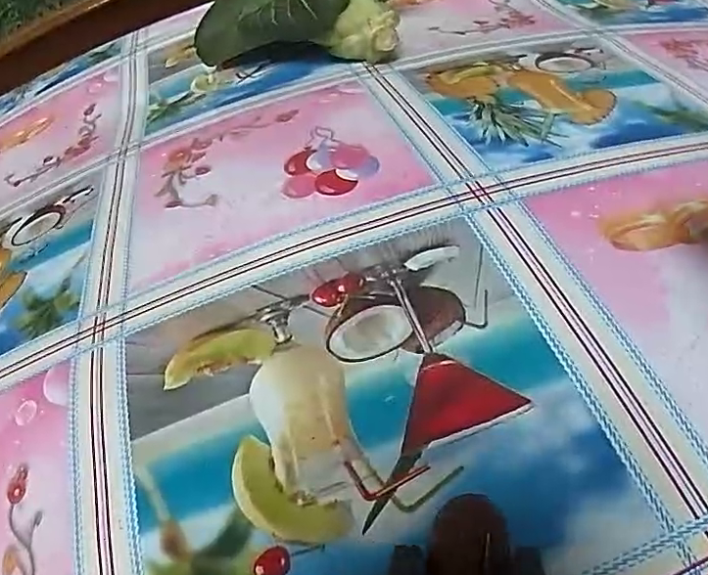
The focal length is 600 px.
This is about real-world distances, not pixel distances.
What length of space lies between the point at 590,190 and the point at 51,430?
20.5 centimetres

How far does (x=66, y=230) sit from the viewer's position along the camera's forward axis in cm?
27.0

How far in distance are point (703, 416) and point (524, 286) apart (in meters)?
0.07

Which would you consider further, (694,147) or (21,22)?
(21,22)

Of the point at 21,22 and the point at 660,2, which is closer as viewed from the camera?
the point at 660,2

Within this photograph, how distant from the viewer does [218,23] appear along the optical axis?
0.34 metres

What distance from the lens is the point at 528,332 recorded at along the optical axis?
0.17m

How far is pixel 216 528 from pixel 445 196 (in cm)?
14.1

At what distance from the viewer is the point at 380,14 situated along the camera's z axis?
32.0 centimetres

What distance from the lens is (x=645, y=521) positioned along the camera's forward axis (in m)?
0.12

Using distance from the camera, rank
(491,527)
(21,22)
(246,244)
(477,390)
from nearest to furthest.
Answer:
(491,527), (477,390), (246,244), (21,22)

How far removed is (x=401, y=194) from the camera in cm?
22.7

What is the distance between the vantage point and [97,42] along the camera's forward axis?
1.04 meters

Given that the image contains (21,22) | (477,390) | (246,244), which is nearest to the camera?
(477,390)

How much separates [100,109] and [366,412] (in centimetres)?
32.9

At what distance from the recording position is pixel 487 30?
14.04 inches

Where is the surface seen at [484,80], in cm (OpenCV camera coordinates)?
(6.3, -11.0, 29.7)

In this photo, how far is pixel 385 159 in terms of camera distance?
9.77 inches

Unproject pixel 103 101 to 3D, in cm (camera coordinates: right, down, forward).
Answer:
(-17.8, -13.6, 38.6)

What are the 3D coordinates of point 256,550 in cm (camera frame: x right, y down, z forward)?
(-2.5, 6.1, 13.4)

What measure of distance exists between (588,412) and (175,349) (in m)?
0.13

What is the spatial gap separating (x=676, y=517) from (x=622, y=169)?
0.15 meters

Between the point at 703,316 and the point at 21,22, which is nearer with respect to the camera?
the point at 703,316
